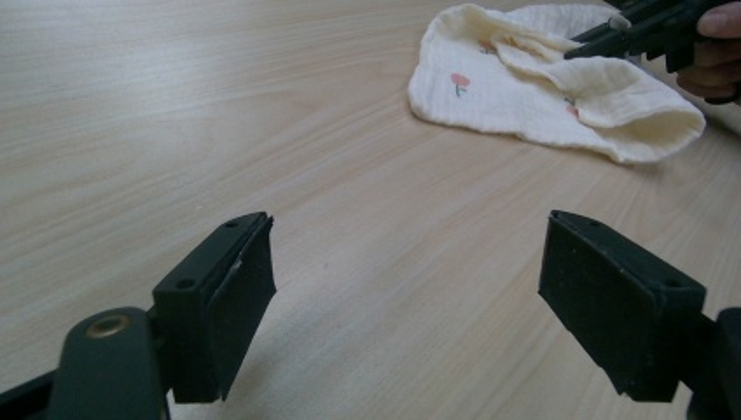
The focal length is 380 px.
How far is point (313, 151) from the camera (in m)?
0.19
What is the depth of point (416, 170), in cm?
19.9
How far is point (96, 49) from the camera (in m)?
0.19
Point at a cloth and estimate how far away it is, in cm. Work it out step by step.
Location: (495, 83)
Edge pixels: (421, 43), (686, 100)
Span in pixels = sqrt((686 - 421)^2 + (100 - 43)^2) = 271 px
True span: about 18.1 cm
Distance from the camera = focal length * true span / span in pixels = 380 * 18.1 / 271 = 25.4 cm
